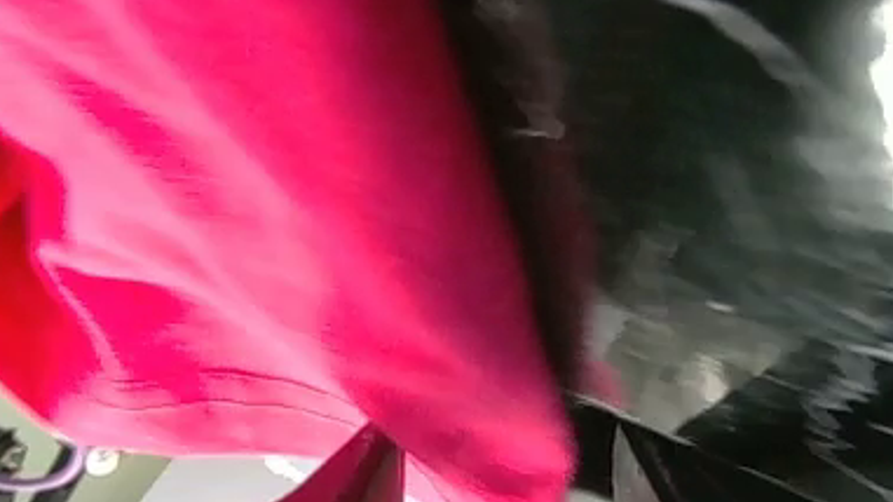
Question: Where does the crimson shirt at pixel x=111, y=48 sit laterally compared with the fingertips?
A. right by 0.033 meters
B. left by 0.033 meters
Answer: B

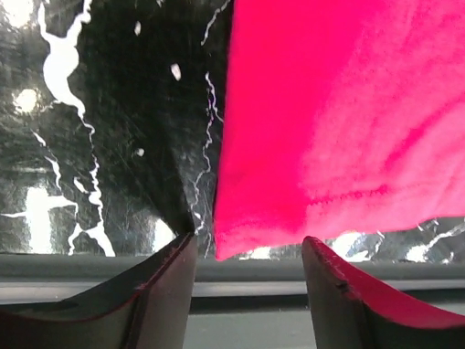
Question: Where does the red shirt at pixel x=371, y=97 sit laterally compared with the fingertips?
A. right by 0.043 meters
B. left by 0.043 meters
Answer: A

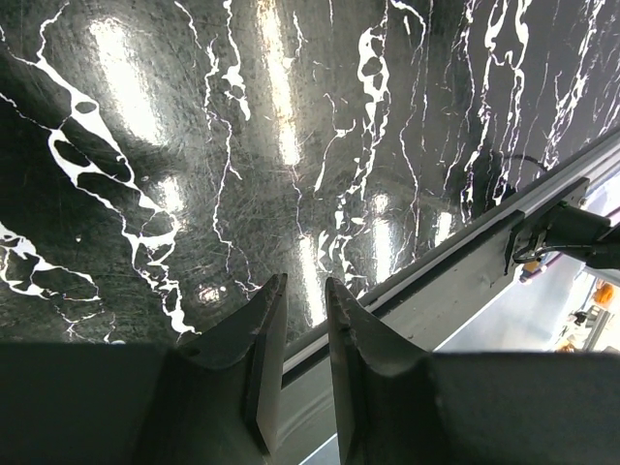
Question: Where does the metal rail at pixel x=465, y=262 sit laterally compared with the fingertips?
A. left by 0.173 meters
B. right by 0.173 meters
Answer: B

